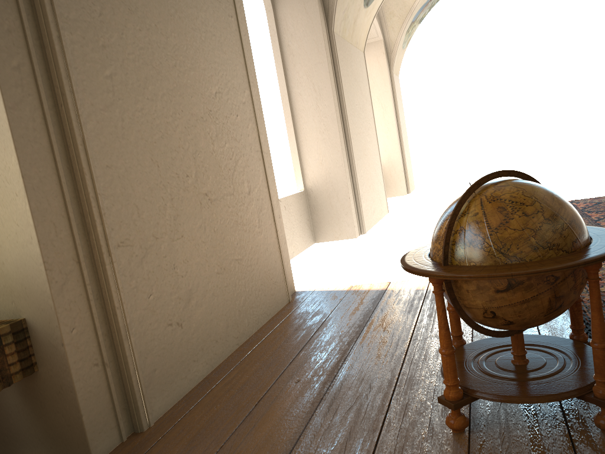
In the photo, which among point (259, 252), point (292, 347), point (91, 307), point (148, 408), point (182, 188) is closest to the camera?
point (91, 307)

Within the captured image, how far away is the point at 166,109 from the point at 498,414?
3501 millimetres

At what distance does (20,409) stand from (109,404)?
0.57 m

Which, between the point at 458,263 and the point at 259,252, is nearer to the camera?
the point at 458,263

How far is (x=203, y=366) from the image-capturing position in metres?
4.61

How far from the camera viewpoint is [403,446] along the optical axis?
3.02 m

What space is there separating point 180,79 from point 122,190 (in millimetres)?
1479

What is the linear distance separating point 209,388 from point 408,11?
1557 centimetres

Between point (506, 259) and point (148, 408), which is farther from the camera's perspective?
point (148, 408)

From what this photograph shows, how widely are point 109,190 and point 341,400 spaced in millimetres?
2225

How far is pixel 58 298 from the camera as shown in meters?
3.30

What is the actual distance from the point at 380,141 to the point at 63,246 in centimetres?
1558

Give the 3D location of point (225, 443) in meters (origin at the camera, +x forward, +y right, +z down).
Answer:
(3.41, -0.50, 1.34)

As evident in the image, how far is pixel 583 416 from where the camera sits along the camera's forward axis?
2992 mm

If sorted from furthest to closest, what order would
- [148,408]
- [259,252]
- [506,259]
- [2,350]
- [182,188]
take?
[259,252] > [182,188] > [148,408] > [2,350] > [506,259]

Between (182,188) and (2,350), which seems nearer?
(2,350)

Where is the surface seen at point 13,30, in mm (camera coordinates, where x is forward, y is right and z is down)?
(3218, -1776, -1271)

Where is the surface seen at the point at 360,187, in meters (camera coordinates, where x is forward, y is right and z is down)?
(11.19, 1.23, -1.06)

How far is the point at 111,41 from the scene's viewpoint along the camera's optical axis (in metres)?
3.96

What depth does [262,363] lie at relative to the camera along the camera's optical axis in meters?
4.69

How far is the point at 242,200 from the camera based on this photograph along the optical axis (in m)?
5.74

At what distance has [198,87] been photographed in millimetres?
5128

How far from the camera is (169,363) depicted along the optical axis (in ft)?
13.6
